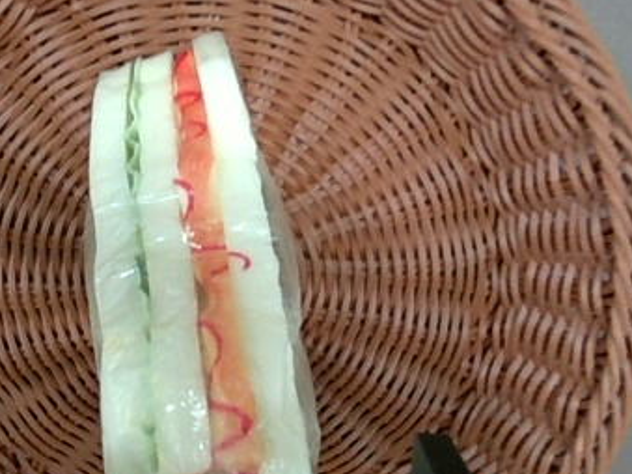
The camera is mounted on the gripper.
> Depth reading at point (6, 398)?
about 10.7 in
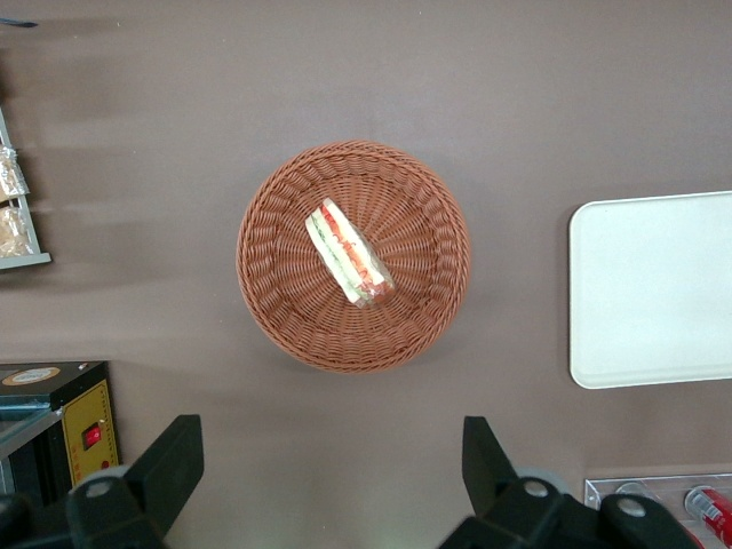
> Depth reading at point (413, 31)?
about 22.2 in
